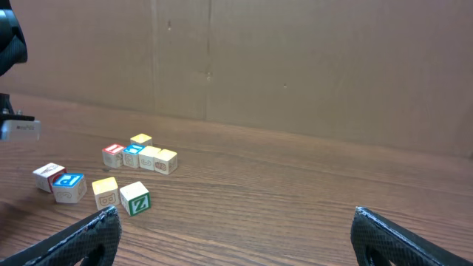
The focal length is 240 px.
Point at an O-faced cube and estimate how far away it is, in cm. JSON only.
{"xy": [69, 187], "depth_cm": 32.9}
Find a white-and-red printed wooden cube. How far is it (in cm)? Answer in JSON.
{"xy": [46, 174], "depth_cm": 35.0}
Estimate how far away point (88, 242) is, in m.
0.07
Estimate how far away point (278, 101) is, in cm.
59.6
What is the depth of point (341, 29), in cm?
51.0
